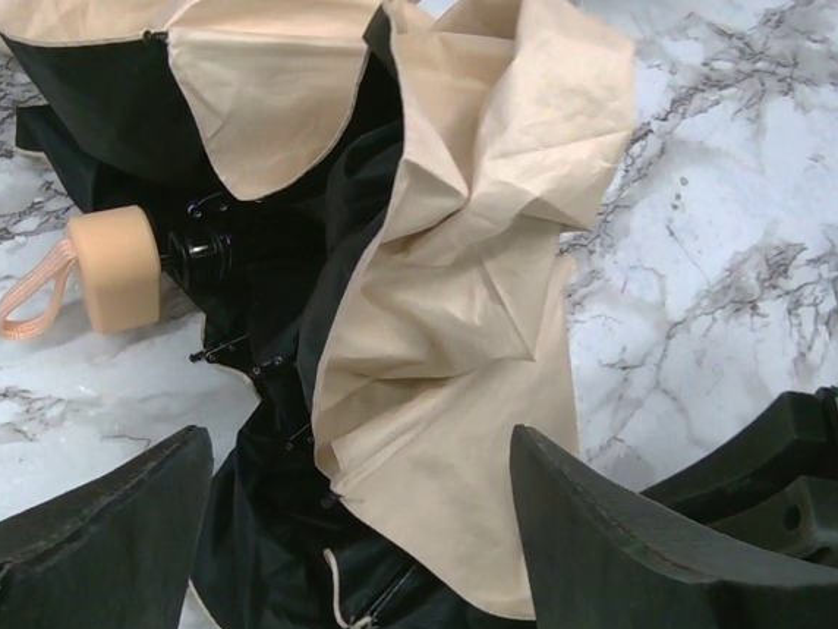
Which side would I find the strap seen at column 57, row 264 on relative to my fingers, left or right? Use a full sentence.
With respect to the fingers, the strap seen at column 57, row 264 is located on the left.

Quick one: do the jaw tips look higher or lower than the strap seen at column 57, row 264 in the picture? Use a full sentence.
In the picture, the jaw tips appear lower than the strap seen at column 57, row 264.

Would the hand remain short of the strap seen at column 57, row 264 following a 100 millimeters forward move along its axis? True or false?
False

